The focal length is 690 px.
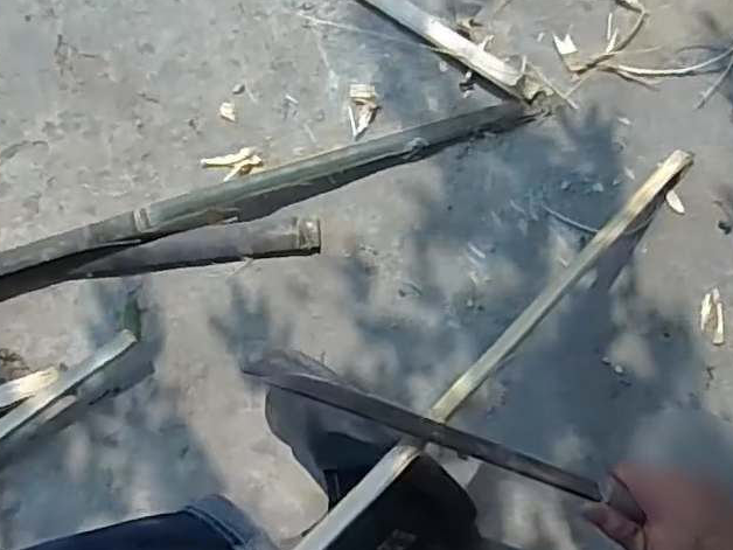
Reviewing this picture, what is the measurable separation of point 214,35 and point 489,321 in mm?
493

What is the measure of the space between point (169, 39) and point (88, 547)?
0.594 metres

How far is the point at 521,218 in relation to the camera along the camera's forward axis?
0.787 meters

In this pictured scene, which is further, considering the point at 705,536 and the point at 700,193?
the point at 700,193

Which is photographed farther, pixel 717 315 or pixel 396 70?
pixel 396 70

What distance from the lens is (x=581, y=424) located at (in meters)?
0.732

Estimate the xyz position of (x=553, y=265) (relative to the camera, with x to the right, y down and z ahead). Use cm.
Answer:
(21.5, -1.1, 77.4)

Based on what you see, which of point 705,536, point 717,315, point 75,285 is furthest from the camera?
point 75,285

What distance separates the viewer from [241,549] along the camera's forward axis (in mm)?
626

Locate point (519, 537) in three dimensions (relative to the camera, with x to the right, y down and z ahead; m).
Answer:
(0.163, 0.277, 0.718)

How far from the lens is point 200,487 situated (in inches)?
30.41

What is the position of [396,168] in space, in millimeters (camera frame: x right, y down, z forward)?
(37, -127, 818)

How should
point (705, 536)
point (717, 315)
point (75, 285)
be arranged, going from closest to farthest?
point (705, 536)
point (717, 315)
point (75, 285)

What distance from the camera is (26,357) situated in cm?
79.6

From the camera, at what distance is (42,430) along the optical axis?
802 mm

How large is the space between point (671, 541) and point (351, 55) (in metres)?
0.632

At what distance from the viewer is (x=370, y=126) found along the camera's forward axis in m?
0.823

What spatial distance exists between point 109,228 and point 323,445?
0.363 m

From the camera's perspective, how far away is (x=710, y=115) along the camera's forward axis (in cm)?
78.4

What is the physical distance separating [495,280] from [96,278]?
0.465 m

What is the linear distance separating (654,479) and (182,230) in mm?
561

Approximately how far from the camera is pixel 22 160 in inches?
33.53

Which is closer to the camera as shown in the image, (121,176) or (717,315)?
(717,315)
